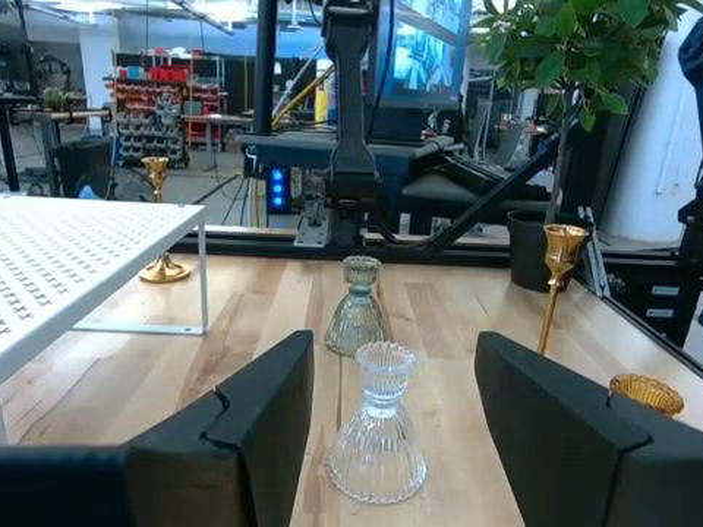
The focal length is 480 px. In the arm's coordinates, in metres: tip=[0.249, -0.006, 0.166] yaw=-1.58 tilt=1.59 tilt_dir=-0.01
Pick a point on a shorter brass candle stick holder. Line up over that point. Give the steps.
Shorter brass candle stick holder: at (648, 390)
Going straight down, the gripper lands: below the image
Gap right in the image ≈ 0.179 m
Gap up in the image ≈ 0.158 m
Image right, in the arm's axes = (cos(yaw), sin(yaw)) = (cos(-1.58), sin(-1.58)) = (-0.009, -1.000)
Image up, in the arm's axes = (-sin(yaw), cos(yaw)) = (1.000, -0.009)
Move = gap right × image right + gap up × image up = 0.179 × (-0.009, -1.000) + 0.158 × (1.000, -0.009) = (0.156, -0.180) m
Goal = tip + move = (0.249, -0.006) + (0.156, -0.180) = (0.405, -0.186) m
Length of the move = √(0.156² + (-0.180)²) = 0.238 m
Lined up before the move (within 0.02 m)? 0.238 ≥ 0.02, so no
